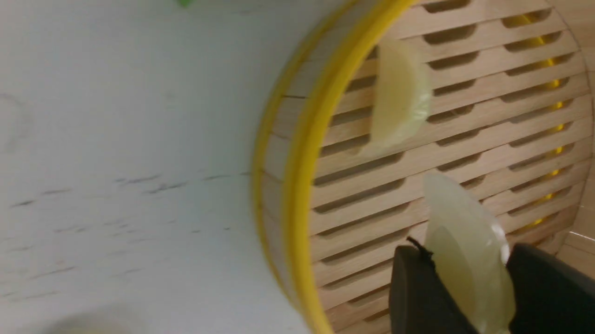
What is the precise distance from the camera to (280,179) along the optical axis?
0.17 meters

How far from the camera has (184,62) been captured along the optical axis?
198mm

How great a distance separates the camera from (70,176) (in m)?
0.19

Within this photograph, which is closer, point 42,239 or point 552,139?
point 42,239

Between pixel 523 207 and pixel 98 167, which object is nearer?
pixel 98 167

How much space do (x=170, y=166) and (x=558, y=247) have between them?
23.8 cm

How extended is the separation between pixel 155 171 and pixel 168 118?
2.6cm

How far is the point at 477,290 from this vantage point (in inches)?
4.23

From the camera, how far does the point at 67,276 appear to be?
0.19m

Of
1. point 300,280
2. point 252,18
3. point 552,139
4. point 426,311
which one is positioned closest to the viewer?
point 426,311

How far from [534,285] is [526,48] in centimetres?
17.6

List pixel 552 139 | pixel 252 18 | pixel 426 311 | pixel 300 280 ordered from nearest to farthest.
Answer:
1. pixel 426 311
2. pixel 300 280
3. pixel 252 18
4. pixel 552 139

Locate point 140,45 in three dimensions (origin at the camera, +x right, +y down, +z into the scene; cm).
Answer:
(-7.2, -5.7, 19.0)

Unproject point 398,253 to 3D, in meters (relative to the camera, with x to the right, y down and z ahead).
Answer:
(0.026, 0.022, 0.111)

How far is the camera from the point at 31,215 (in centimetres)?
18.5

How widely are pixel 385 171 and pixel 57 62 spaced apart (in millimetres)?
155

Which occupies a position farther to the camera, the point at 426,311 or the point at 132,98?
the point at 132,98

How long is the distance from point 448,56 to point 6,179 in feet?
0.69

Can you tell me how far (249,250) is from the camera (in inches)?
8.88

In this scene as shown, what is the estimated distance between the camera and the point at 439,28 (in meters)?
0.21

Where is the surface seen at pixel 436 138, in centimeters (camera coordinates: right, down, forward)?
(7.1, -1.8, 21.9)

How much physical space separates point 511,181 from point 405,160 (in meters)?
0.07

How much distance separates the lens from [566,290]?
93mm
